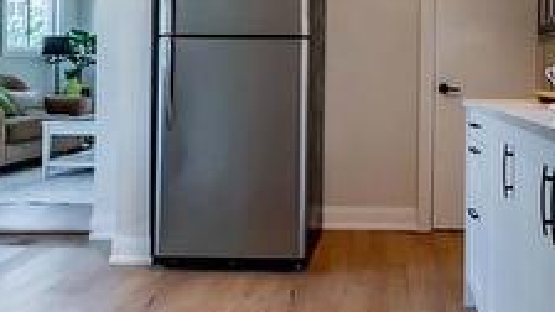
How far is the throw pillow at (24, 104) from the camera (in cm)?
708.4
